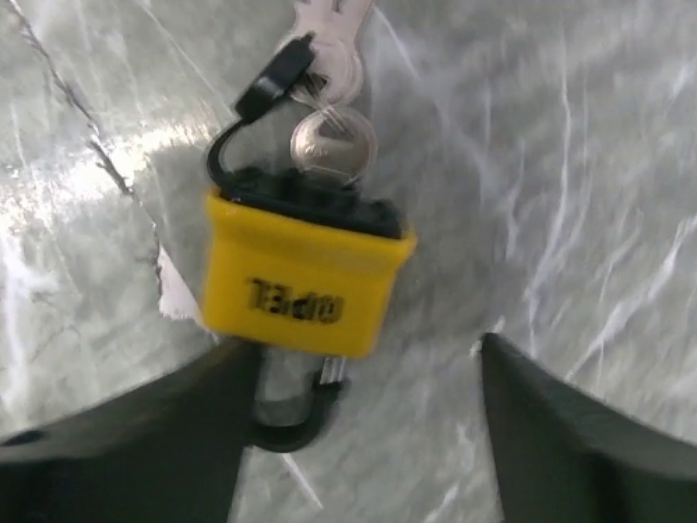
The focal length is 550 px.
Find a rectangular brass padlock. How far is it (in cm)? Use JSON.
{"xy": [305, 259], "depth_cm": 12.4}
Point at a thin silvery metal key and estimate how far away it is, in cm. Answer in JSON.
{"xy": [335, 70], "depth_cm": 14.1}
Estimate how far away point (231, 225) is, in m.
0.119
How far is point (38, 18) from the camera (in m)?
0.124
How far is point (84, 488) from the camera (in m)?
0.065
